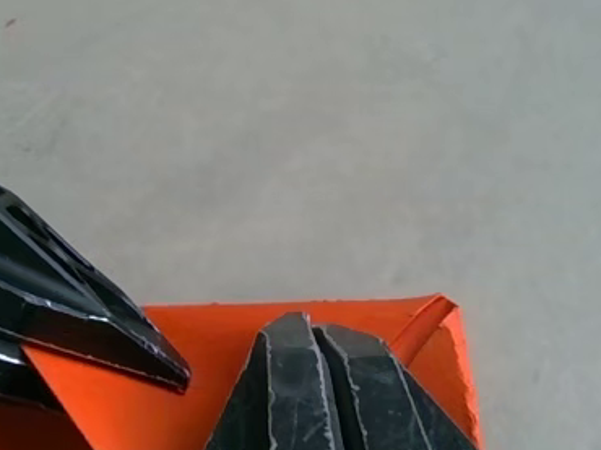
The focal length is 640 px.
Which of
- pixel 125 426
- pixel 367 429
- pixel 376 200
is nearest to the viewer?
pixel 367 429

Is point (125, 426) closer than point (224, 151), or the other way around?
point (125, 426)

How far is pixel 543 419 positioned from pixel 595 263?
0.041m

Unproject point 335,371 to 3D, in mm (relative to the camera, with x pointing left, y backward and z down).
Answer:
(-4, -76, 18)

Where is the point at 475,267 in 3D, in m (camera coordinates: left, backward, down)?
(-0.039, -0.144, 0.010)

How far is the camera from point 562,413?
0.116 metres

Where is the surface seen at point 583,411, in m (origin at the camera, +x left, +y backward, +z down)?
(-0.052, -0.116, 0.034)

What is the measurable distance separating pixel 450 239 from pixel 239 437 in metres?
0.094

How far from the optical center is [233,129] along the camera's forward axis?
0.188 meters

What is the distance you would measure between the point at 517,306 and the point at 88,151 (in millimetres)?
130

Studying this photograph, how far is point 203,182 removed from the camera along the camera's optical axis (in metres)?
0.174

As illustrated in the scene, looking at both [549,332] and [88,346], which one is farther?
[549,332]

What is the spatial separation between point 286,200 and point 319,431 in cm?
10.4

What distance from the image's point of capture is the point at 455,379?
0.346 feet

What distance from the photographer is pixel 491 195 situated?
157mm

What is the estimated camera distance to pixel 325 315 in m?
0.105

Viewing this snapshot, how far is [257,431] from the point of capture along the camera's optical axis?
2.62 inches

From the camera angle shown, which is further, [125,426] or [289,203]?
[289,203]

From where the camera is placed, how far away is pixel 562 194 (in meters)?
0.154

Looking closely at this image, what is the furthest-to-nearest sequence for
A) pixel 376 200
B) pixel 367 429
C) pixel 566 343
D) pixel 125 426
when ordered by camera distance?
pixel 376 200 > pixel 566 343 > pixel 125 426 > pixel 367 429

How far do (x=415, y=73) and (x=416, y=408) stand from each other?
140mm

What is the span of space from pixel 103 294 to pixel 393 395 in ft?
0.173

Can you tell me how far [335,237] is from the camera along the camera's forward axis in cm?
15.5
